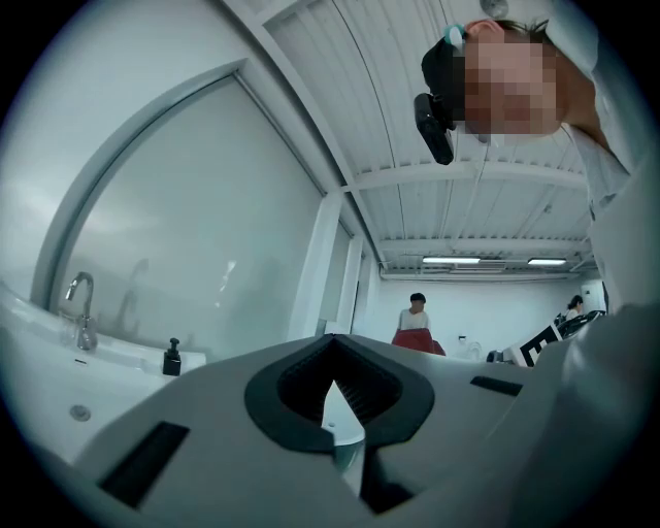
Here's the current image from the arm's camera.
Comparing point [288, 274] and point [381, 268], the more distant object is point [381, 268].
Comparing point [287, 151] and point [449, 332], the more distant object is point [449, 332].
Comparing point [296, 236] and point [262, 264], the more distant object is point [296, 236].
